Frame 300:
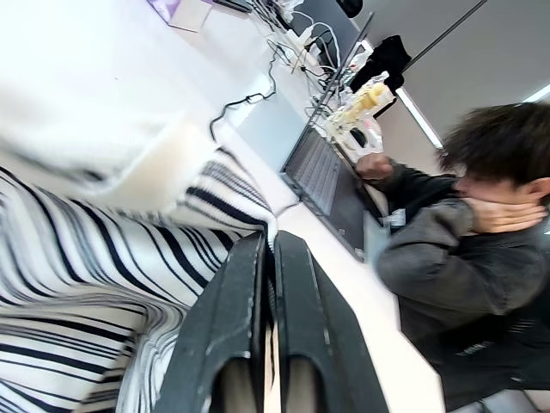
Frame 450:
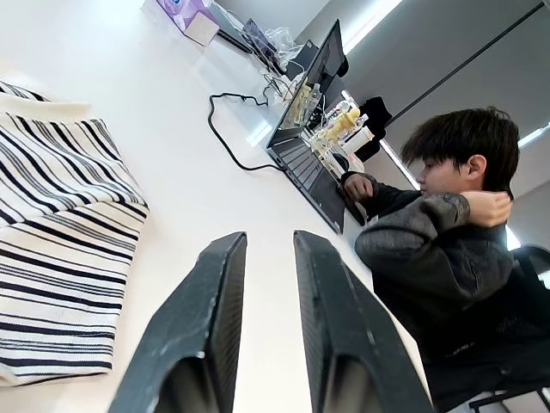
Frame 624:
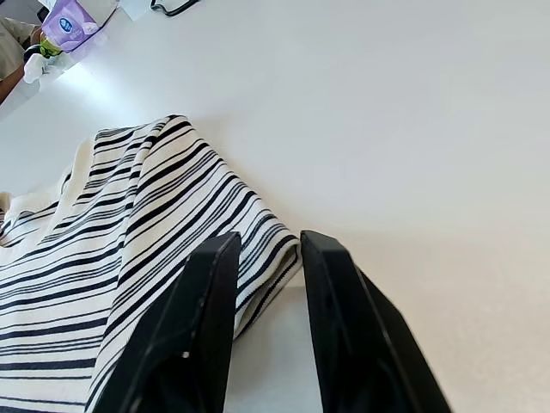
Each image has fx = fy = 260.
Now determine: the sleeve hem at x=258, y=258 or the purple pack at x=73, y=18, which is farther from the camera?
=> The purple pack
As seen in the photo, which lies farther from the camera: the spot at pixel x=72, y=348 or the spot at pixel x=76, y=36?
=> The spot at pixel x=76, y=36
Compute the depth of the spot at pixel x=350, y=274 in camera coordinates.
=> 6.8 cm
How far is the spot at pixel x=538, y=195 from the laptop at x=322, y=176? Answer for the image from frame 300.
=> 40.6 cm
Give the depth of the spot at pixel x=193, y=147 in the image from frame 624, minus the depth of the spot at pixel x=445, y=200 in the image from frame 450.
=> -38.8 cm
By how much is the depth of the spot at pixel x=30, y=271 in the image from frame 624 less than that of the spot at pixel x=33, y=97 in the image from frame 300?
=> 4.6 cm
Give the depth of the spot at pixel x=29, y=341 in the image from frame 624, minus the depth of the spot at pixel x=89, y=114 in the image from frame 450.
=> -7.5 cm
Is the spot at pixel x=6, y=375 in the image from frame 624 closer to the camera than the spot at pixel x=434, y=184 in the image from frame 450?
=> Yes
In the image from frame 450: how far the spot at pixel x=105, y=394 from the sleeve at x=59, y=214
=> 10.6 cm
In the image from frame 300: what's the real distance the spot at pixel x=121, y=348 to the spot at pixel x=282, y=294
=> 13.1 cm
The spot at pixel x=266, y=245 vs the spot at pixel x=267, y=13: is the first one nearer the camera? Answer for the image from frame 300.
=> Yes
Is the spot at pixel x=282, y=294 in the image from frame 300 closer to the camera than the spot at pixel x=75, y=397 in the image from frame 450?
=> Yes
